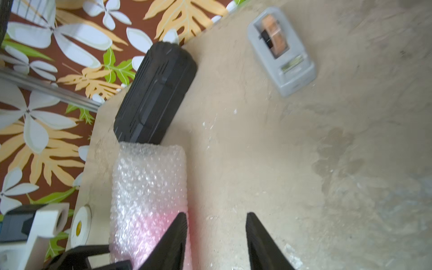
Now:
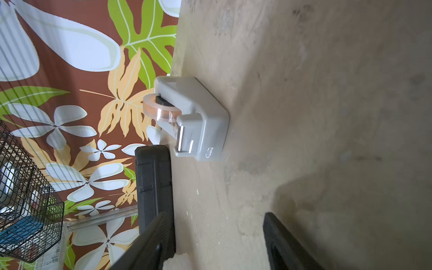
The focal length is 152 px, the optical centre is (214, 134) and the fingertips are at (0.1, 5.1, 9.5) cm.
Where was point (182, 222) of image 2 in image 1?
[182, 130]
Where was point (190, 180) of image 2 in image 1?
[228, 100]
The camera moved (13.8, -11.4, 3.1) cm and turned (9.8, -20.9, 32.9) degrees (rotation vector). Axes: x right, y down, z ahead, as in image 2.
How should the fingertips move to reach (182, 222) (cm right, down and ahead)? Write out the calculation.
In image 1: (182, 130)
Lens distortion: small, but non-square pixels can throw off triangulation
Estimated depth ≈ 29.3 cm
Right of the camera ≈ -6.3 cm
Down from the camera ≈ 15.8 cm
From the fingertips = (right, down, depth) − fingertips = (-6.3, 15.8, 29.3) − (0.1, 5.1, 9.5) = (-6.4, 10.7, 19.8) cm
Between the fingers? no
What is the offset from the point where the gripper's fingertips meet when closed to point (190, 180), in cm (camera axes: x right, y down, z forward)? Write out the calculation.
In image 1: (228, 100)
Lens distortion: small
Without the rotation = (228, 100) rotated by (-9.8, 20.9, -32.9) degrees = (269, 105)
Disparity in x = 269 − 190 = 79 px
Pixels from centre = 269 − 214 = 55 px
Depth = (focal length × move right − pixels from centre × move ahead) / disparity = (152 × 13.8 − 55 × 3.1) / 79 = (2097.6 − 170.5) / 79 = 1927.1 / 79 = 24.4 cm
Right of the camera ≈ -3.8 cm
Down from the camera ≈ 6.8 cm
From the fingertips = (right, down, depth) − fingertips = (-3.8, 6.8, 24.4) − (0.1, 5.1, 9.5) = (-3.9, 1.7, 14.9) cm
Between the fingers? no
